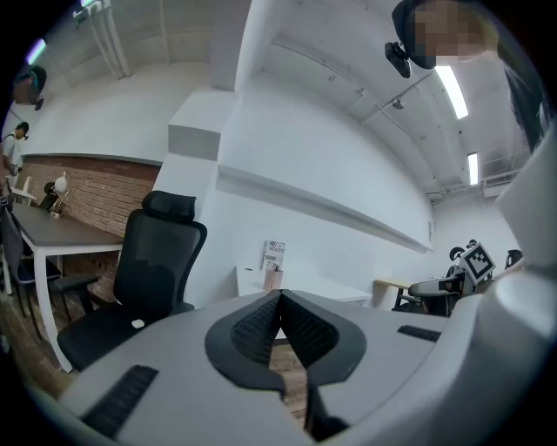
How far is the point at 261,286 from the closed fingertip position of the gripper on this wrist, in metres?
0.579

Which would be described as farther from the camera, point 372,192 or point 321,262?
point 372,192

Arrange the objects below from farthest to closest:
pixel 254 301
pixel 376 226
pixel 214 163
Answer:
pixel 376 226 > pixel 214 163 > pixel 254 301

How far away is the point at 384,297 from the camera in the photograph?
1.638m

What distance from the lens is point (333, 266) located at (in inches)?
52.07

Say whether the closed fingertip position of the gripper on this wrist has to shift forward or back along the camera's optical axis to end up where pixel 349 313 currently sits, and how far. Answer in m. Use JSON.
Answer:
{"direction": "back", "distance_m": 0.045}

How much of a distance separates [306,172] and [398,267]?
241.3 centimetres

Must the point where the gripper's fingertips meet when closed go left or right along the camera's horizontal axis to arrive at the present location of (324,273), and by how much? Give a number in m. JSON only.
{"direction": "right", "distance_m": 0.458}

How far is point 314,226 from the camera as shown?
1.296 metres

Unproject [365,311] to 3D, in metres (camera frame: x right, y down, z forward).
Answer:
(0.053, 0.054, 0.063)

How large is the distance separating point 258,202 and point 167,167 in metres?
0.774

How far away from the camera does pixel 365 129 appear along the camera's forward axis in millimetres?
1745

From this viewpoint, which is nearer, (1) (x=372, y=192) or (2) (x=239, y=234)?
(2) (x=239, y=234)

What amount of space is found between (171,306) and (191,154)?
994 millimetres

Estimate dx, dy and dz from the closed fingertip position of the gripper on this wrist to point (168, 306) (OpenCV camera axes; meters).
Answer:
(-0.581, 0.378, 0.381)

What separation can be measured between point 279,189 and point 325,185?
0.448 metres

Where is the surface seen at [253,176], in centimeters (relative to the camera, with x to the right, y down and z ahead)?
(-20.5, -37.7, 101.8)

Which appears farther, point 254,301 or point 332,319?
point 254,301

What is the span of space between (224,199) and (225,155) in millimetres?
357

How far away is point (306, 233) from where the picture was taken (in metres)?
1.256

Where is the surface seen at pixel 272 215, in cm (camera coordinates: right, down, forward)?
(-5.5, -6.6, 116.1)

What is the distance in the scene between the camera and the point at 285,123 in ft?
3.773

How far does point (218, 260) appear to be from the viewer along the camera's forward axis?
37.81 inches

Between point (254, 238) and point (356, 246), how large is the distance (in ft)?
4.063

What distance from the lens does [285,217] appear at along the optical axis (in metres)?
1.202

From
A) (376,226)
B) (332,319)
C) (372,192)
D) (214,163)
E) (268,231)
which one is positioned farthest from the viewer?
(376,226)

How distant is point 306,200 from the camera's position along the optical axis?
1.303 meters
